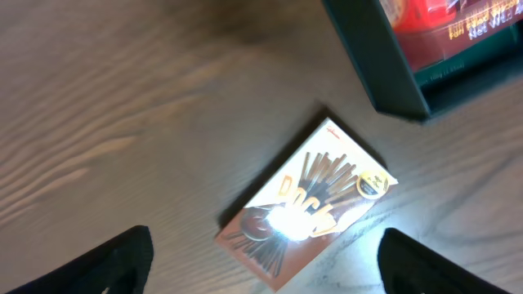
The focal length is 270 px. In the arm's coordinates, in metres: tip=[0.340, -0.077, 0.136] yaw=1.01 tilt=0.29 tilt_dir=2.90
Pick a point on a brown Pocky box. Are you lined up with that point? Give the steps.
Brown Pocky box: pixel (329, 183)
Spot straight below the gripper: (278, 156)
Error right in the picture ≈ 0.043 m
Error up in the picture ≈ -0.016 m
Picture right, in the arm's axes = (cos(yaw), sin(yaw)) = (cos(1.01), sin(1.01)) = (0.532, 0.847)
Picture up, in the arm's axes = (-sin(yaw), cos(yaw)) = (-0.847, 0.532)
Move = error right × picture right + error up × picture up = 0.043 × (0.532, 0.847) + (-0.016) × (-0.847, 0.532) = (0.036, 0.028) m
Target = tip + move = (0.340, -0.077) + (0.036, 0.028) = (0.376, -0.049) m
Length of the move = √(0.036² + 0.028²) = 0.046 m
Lined up (within 0.02 m)? 0.046 ≥ 0.02, so no
